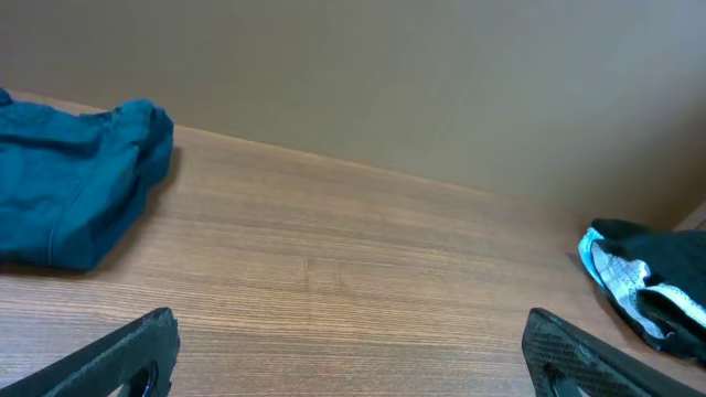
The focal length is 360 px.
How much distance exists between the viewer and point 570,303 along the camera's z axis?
18.46 inches

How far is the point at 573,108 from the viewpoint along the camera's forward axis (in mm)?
654

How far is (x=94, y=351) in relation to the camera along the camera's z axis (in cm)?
6.9

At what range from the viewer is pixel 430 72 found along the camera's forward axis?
575mm

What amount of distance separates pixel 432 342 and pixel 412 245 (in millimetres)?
154

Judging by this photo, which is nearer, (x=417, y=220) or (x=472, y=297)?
(x=472, y=297)

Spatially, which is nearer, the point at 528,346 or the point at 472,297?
the point at 528,346

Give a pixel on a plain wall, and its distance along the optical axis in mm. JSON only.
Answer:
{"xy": [386, 76], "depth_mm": 568}

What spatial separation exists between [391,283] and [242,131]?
0.355 meters

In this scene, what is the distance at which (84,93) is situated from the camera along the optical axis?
1.681 feet

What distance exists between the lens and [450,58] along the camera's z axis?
0.568m

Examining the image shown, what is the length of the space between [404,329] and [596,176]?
654 mm

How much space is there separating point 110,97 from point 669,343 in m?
0.811

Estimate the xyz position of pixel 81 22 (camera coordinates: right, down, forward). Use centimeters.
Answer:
(-35.8, -23.3, 46.6)

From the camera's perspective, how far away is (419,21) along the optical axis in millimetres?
529

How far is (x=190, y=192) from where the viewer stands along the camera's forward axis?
0.418 meters

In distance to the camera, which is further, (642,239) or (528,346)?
(642,239)

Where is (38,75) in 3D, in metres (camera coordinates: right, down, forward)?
(-0.438, -0.172, 0.492)
